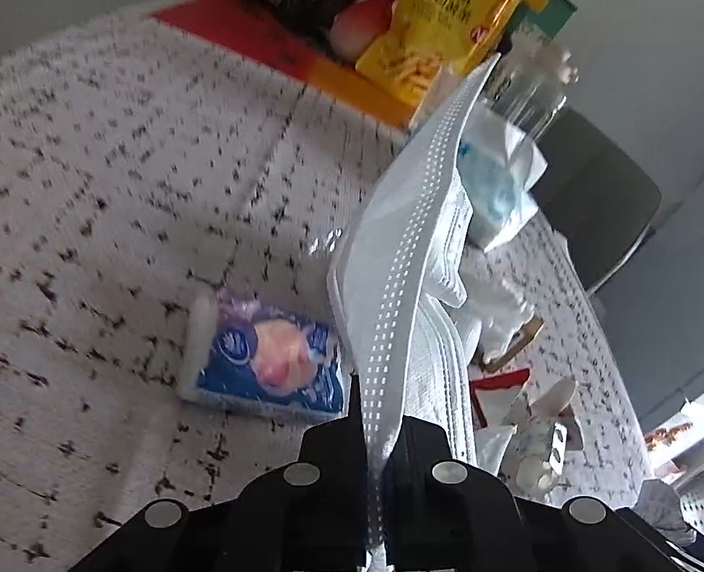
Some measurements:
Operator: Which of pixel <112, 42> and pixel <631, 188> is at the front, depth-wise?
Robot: pixel <112, 42>
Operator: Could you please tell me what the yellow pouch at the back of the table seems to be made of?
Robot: It seems to be made of thin, flexible plastic.
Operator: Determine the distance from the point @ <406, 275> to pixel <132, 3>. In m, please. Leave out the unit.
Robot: 1.064
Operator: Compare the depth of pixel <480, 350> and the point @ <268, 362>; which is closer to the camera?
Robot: point @ <268, 362>
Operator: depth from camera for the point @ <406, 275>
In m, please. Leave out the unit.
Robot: 0.114
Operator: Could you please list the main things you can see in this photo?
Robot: Face mask, small blue packet, yellow pouch, clear container, chair, speckled table, black gripper
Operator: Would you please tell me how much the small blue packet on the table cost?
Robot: I can't tell from the photo.
